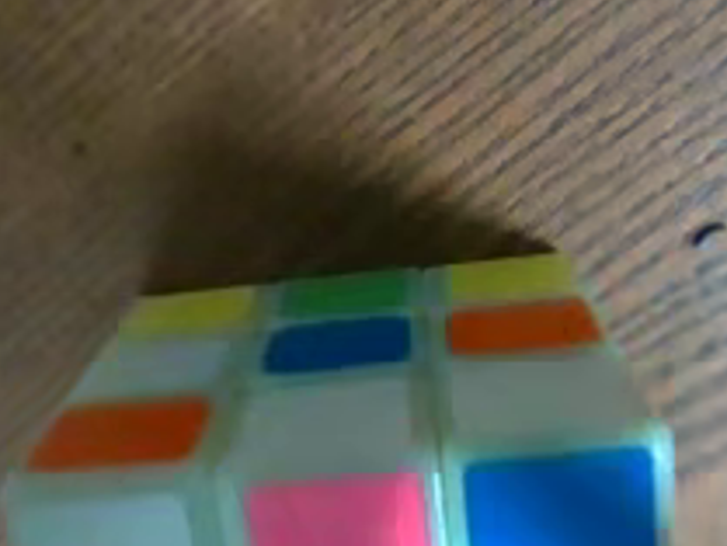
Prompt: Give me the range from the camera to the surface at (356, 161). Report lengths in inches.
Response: 5.5 in.

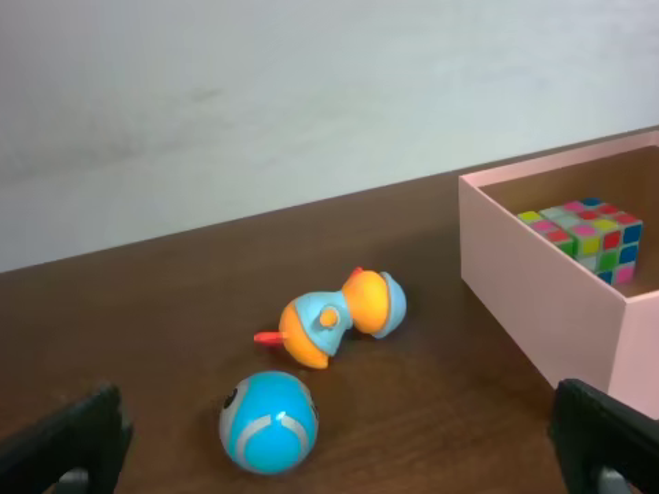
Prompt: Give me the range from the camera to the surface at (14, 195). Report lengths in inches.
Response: 22.3 in.

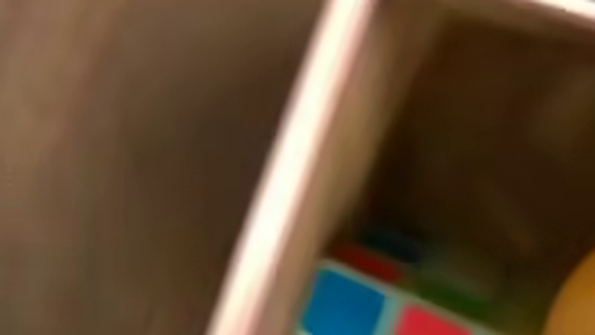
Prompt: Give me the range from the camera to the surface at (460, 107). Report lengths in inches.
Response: 7.9 in.

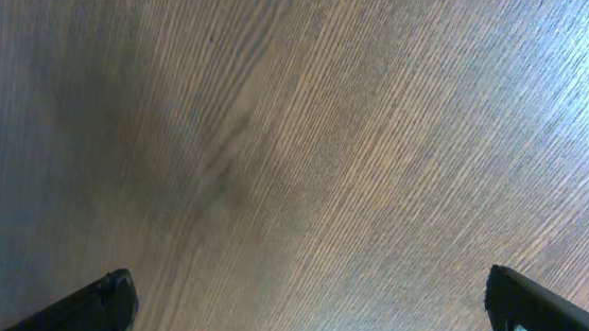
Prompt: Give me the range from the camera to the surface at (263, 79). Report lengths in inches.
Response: 8.0 in.

